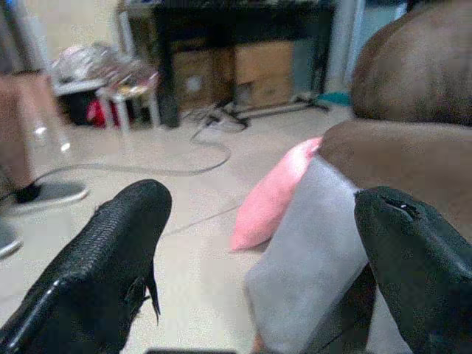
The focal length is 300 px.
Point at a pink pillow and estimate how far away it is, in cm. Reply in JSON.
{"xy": [261, 213], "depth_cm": 89.9}
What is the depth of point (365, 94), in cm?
86.1
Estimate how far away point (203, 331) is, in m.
0.742
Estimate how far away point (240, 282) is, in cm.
87.0
